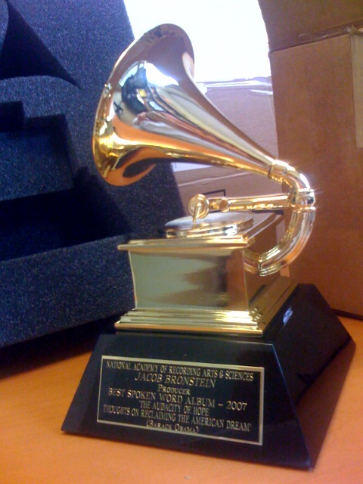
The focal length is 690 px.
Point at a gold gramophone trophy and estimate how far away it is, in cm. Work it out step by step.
Pixel: (202, 281)
Endpoints: (165, 27), (229, 457)
Apparent size = sqrt((229 - 165)^2 + (457 - 27)^2) = 435 px
Real size: about 23.7 cm
Depth = focal length * real size / apparent size = 690 * 23.7 / 435 = 37.6 cm
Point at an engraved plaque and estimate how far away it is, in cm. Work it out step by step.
Pixel: (183, 398)
Endpoints: (100, 387), (262, 407)
Apparent size = sqrt((262 - 100)^2 + (407 - 387)^2) = 163 px
Real size: about 8.6 cm
Depth = focal length * real size / apparent size = 690 * 8.6 / 163 = 36.4 cm
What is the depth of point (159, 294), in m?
0.394
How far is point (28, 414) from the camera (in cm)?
41.7
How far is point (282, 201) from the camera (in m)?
0.378
